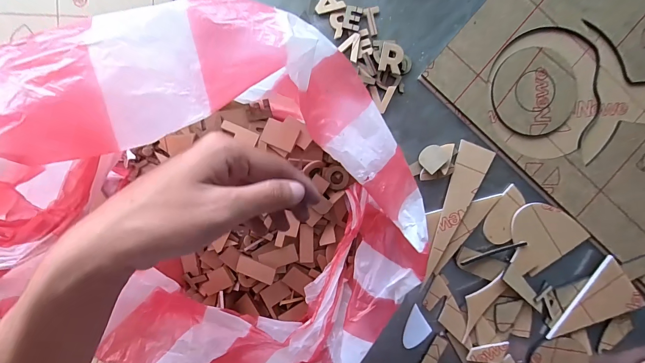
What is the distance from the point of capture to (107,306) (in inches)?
7.38

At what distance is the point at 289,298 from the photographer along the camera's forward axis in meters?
0.332

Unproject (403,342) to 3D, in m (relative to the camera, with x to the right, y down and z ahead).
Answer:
(0.096, 0.191, 0.365)

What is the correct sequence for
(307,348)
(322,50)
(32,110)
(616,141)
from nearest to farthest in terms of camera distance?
1. (32,110)
2. (322,50)
3. (307,348)
4. (616,141)

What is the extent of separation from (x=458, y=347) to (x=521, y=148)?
245mm

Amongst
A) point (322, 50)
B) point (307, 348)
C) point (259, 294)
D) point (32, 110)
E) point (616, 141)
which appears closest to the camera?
point (32, 110)

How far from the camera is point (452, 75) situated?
0.342m

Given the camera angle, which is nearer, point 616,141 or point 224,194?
point 224,194

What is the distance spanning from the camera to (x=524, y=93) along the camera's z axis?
34.6cm

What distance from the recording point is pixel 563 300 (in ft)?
1.215

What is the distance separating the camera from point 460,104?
0.344m

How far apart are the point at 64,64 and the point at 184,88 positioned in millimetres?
52

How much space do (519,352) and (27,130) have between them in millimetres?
499

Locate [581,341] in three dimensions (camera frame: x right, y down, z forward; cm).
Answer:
(31.4, 19.4, 37.3)

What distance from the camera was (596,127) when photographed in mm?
355

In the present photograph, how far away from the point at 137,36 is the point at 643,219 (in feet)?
1.725

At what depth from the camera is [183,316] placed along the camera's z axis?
25.7 centimetres

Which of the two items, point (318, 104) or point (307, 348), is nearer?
point (318, 104)

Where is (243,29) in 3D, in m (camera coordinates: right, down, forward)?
(-0.044, -0.083, 0.169)

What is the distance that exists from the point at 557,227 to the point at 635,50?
0.715 ft

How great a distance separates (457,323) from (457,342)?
23mm

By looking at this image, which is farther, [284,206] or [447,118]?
[447,118]

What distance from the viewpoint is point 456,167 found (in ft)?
1.157
